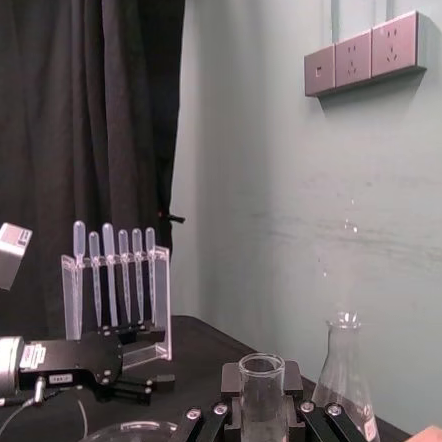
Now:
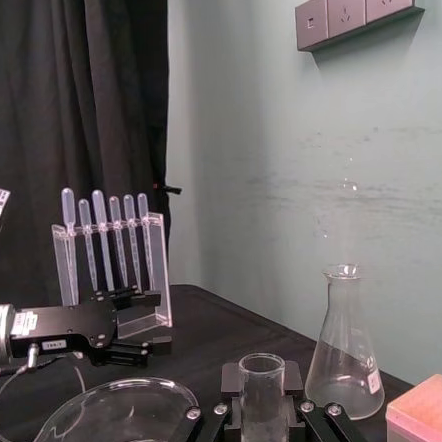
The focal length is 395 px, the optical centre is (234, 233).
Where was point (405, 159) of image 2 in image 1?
[405, 206]
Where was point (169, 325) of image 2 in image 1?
[168, 358]
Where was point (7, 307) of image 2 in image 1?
[18, 340]
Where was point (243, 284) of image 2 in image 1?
[241, 316]
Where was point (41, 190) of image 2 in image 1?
[47, 213]
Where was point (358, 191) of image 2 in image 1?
[358, 233]
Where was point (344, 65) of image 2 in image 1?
[349, 112]
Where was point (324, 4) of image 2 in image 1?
[332, 56]
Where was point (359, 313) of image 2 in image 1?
[358, 361]
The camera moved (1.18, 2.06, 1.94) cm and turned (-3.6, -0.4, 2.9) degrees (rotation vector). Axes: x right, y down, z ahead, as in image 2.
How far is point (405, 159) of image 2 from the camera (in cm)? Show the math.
In image 1: (405, 206)
Lens distortion: small
With the camera's turn undone = (405, 206) rotated by (3.6, 0.4, -2.9) degrees = (407, 172)
Disparity in y = 172 - 159 = 13 px
Pixels from centre = 172 - 233 = -61 px
Depth = (focal length * move down - pixels from centre * move ahead) / disparity = (395 * 2.06 - (-61) * 1.94) / 13 = (813.7 - (-118.34)) / 13 = 932.04 / 13 = 71.7 cm
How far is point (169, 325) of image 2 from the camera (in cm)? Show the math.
In image 1: (168, 358)
Lens distortion: small
With the camera's turn undone = (168, 358) rotated by (3.6, 0.4, -2.9) degrees = (178, 334)
Disparity in x = 178 - 169 = 9 px, too small to triangulate
Depth by eye ~ 67.1 cm
